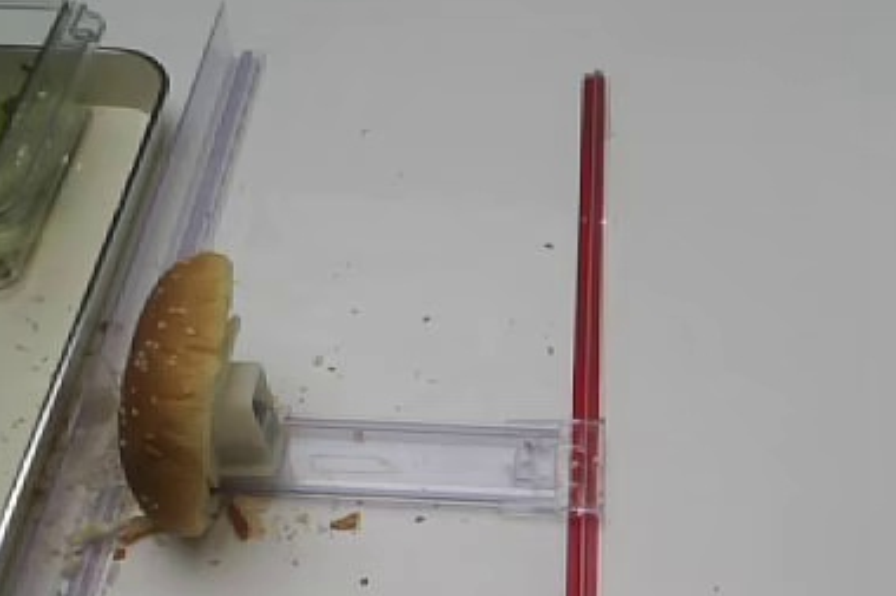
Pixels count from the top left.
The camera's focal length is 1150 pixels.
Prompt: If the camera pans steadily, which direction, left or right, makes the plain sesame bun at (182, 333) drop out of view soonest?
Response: Right

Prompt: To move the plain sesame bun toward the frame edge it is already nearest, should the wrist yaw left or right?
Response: Right

